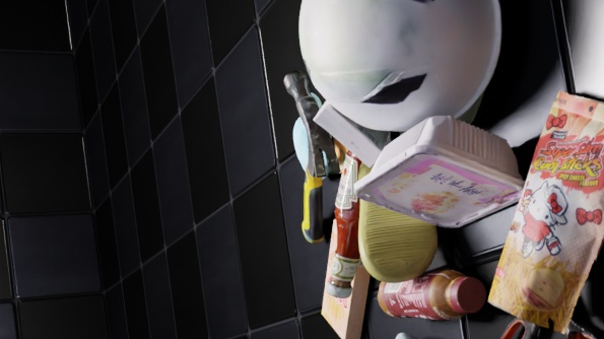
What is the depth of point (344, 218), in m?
1.182
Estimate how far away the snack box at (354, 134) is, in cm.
111.7
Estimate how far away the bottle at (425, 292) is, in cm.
108.7
